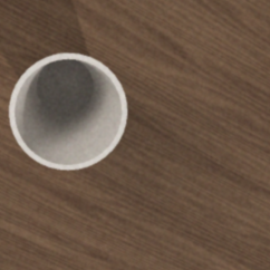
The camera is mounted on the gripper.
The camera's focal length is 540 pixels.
i need the depth for the cup at (68, 112)
I need it in mm.
Answer: 411
Give me the depth of pixel (146, 64). I need it in mm.
Answer: 415
Please give distance of pixel (30, 164) from the cup at (68, 112). I need it in mm.
Answer: 52
Hey, which is nearer the camera, pixel (237, 241) or pixel (113, 89)?
Answer: pixel (113, 89)
For this image, determine the depth of pixel (67, 13). I need it in mm.
Answer: 397
